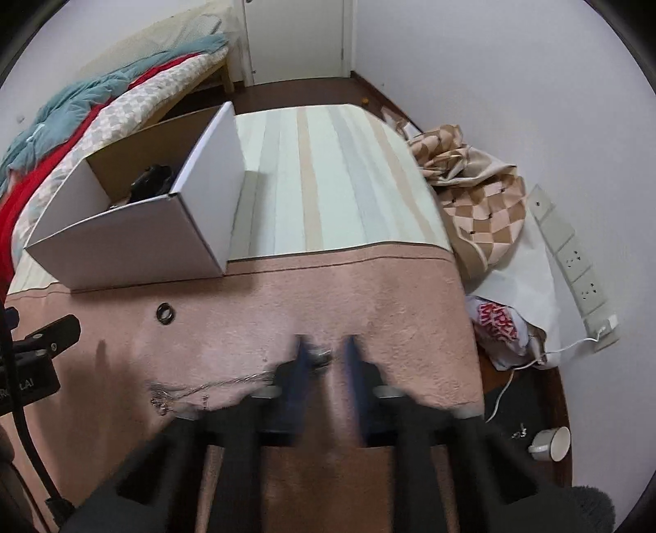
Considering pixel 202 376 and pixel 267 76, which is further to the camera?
pixel 267 76

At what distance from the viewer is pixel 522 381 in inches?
18.70

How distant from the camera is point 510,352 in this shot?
43.1 cm

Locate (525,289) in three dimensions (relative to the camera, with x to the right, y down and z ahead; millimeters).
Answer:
(417, 23, 410)

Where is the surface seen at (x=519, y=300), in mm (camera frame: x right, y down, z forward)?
(390, 44, 402)

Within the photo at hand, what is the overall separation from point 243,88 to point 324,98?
2.782 ft

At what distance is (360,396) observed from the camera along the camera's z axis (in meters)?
0.079

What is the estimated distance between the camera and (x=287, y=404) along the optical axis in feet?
0.245

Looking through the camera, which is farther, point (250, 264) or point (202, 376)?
point (250, 264)

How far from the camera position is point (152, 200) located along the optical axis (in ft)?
0.294

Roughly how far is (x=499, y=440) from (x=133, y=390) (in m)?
0.179

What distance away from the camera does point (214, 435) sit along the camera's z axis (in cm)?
6.1

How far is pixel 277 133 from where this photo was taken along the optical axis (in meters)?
0.244

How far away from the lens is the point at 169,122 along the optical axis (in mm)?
150

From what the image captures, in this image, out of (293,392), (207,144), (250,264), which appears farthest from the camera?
(250,264)

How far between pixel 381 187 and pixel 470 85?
2.643 ft

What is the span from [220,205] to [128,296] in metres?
0.096
